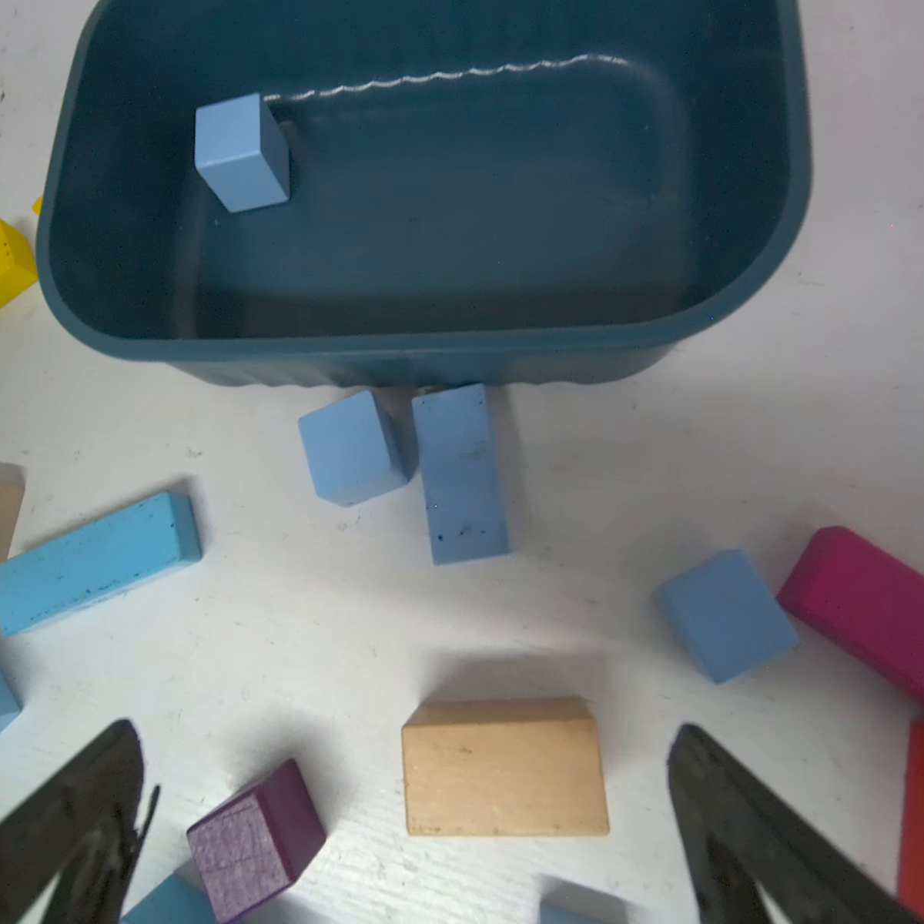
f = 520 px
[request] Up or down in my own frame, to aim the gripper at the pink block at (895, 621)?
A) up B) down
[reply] B) down
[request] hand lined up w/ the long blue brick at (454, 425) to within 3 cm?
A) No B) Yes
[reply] B) Yes
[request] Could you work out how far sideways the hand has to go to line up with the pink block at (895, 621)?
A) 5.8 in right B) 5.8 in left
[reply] A) 5.8 in right
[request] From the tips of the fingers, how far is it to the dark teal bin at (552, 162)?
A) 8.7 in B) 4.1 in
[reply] A) 8.7 in
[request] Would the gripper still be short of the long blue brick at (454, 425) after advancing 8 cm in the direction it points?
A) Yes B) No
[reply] A) Yes
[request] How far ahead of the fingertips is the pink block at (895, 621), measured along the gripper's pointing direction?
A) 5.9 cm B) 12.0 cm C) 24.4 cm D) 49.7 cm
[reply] A) 5.9 cm
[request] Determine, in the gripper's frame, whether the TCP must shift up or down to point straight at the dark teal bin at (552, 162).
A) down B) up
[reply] B) up
